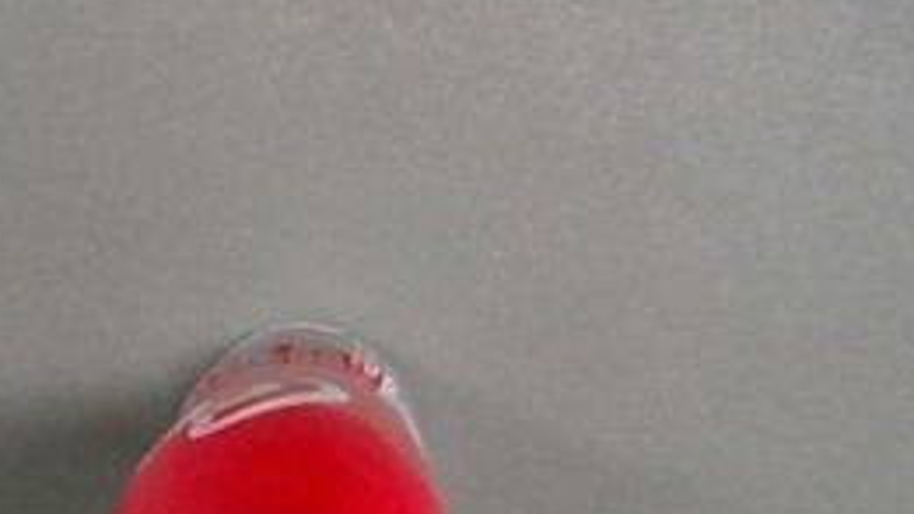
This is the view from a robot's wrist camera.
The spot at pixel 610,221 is 0 inches above the table.
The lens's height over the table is 12 inches.
